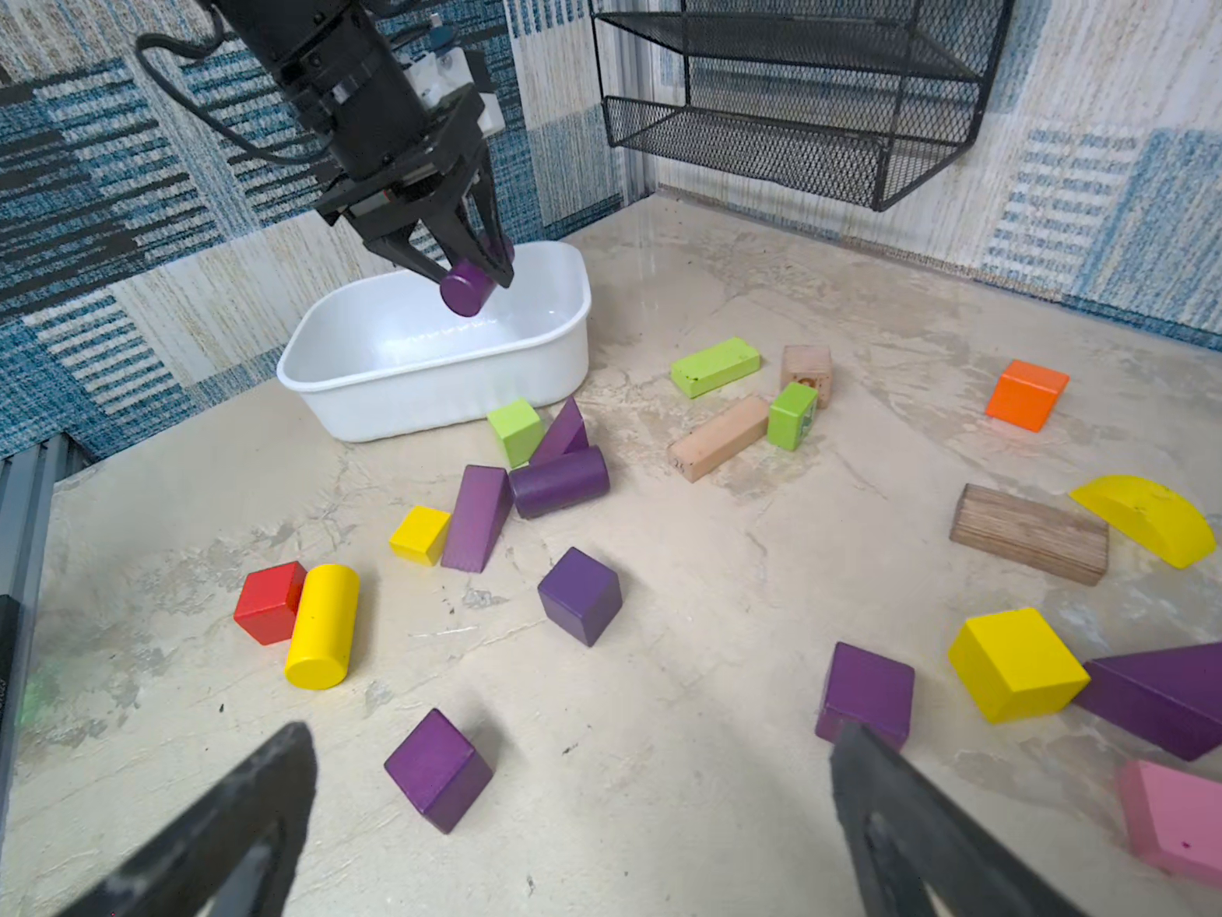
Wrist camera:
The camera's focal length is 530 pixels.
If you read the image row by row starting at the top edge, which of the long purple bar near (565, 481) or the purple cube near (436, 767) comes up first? the long purple bar
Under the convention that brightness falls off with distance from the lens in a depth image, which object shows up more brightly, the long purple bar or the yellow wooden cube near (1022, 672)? the yellow wooden cube
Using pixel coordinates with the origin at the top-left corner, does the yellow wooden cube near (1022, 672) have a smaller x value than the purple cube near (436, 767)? no
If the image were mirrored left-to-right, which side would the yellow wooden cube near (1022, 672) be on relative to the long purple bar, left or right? left
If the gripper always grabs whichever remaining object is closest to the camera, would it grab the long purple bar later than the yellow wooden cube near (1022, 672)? yes
